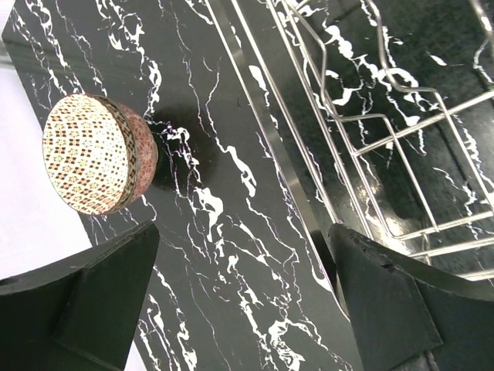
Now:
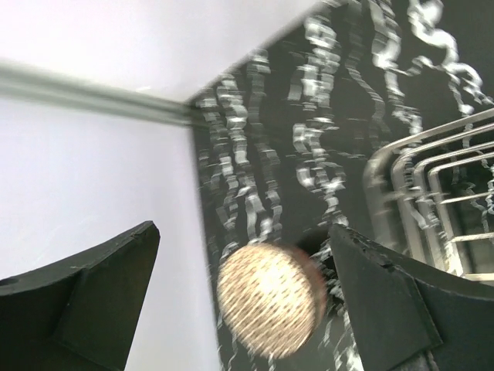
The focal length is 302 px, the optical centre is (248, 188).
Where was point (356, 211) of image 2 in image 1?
[160, 46]
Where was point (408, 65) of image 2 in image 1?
out of view
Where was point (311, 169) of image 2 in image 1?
[117, 31]
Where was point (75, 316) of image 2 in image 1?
on the gripper
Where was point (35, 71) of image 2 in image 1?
out of view
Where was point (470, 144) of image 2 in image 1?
out of view
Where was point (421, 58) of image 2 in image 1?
out of view
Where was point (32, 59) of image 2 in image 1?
out of view
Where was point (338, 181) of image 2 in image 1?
[140, 27]
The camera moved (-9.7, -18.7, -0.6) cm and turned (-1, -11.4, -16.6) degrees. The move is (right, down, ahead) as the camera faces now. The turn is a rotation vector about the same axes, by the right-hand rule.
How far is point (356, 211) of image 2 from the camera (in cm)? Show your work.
In image 1: (160, 46)
Lens distortion: small
Corrected for the turn = (160, 46) rotated by (1, 11.4, 16.6) degrees = (265, 33)
Disparity in y = 33 - 211 = -178 px
Pixels from centre = 33 - 188 = -155 px
Depth = (focal length * move down - pixels from centre * move ahead) / disparity = (302 * (-18.7) - (-155) * (-0.6)) / (-178) = (-5647.4 - 93) / (-178) = -5740.4 / (-178) = 32.2 cm
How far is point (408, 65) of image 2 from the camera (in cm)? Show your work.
In image 1: out of view, so can't triangulate
Depth ≈ 28.4 cm
